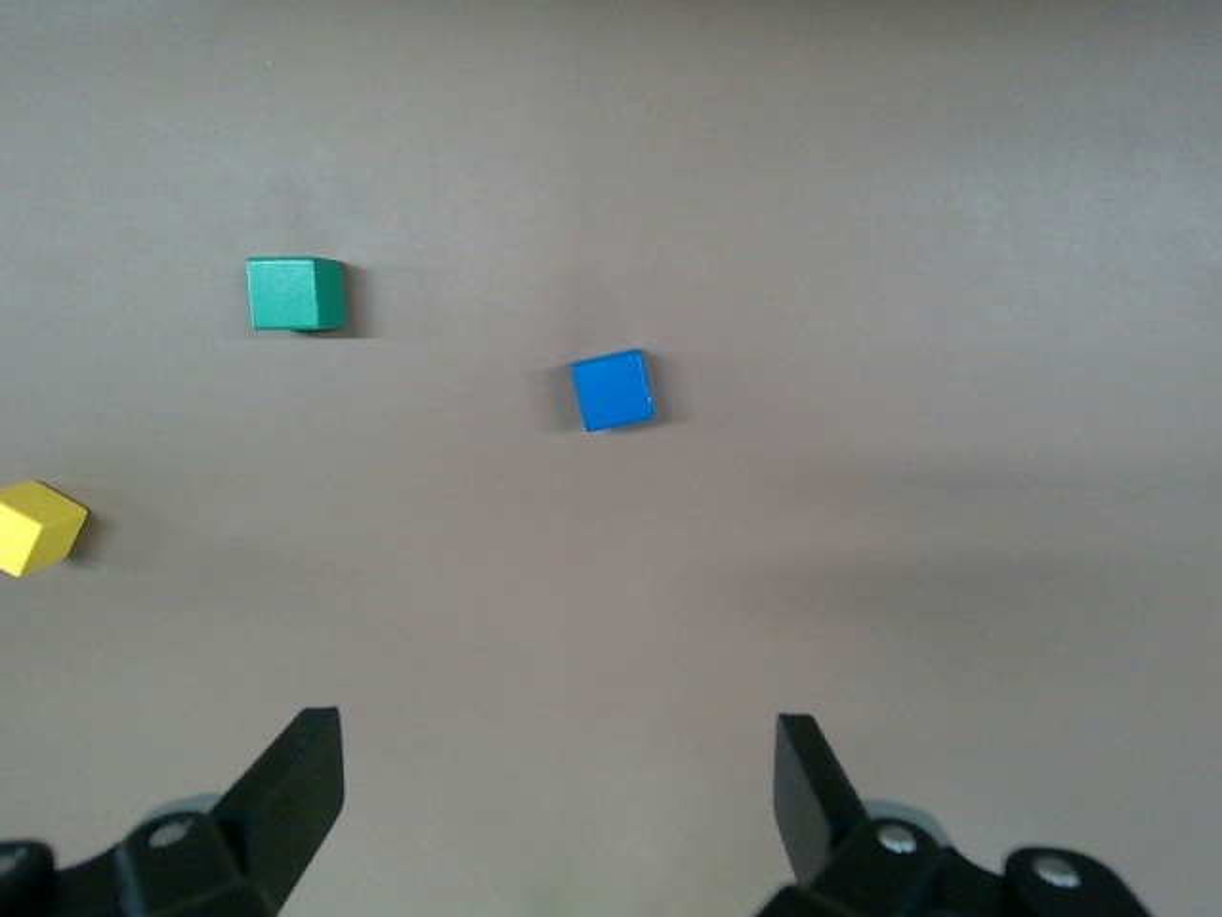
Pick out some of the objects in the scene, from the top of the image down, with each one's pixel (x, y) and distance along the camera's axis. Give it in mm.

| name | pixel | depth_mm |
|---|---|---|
| green cube | [285, 293] | 505 |
| blue cube | [615, 390] | 517 |
| yellow cube | [41, 526] | 554 |

